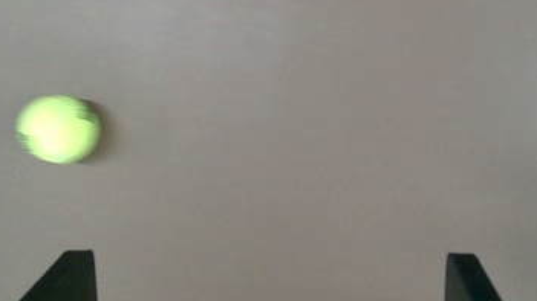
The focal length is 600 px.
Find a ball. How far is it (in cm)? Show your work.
Pixel: (55, 126)
Endpoints: (16, 129), (100, 129)
Apparent span = 100 - 16 = 84 px
Physical span: about 8.1 cm
Depth = focal length * physical span / apparent span = 600 * 8.1 / 84 = 57.9 cm
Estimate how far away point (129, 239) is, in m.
0.625
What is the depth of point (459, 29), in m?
0.596
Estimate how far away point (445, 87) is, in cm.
59.6
